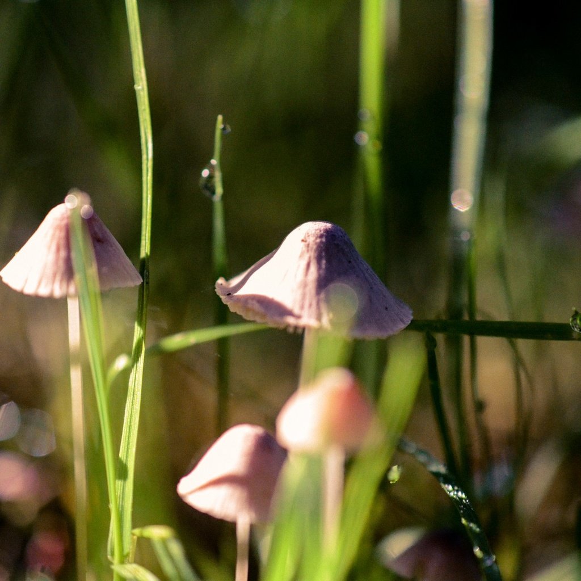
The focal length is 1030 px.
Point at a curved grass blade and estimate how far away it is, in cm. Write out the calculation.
Location: (185, 342)
Endpoints: (109, 367), (267, 325)
Span in pixels = √((267 - 109)² + (367 - 325)²) = 163 px
Real span ≈ 1.9 cm
Distance = focal length · real span / span in pixels = 1030 · 1.9 / 163 = 12.0 cm
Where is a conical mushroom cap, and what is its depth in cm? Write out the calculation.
Location: (316, 286)
Endpoints: (219, 280), (411, 309)
Span in pixels = √((411 - 219)² + (309 - 280)²) = 194 px
Real span ≈ 2.1 cm
Distance = focal length · real span / span in pixels = 1030 · 2.1 / 194 = 11.1 cm
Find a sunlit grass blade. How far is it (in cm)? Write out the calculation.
Location: (95, 345)
Endpoints: (74, 191), (121, 560)
Span in pixels = √((121 - 74)² + (560 - 191)²) = 372 px
Real span ≈ 3.5 cm
Distance = focal length · real span / span in pixels = 1030 · 3.5 / 372 = 9.7 cm
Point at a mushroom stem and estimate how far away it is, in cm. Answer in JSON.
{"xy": [332, 492], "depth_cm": 9.2}
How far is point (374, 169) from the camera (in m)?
0.134
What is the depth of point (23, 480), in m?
0.143
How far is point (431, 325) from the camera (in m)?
0.115
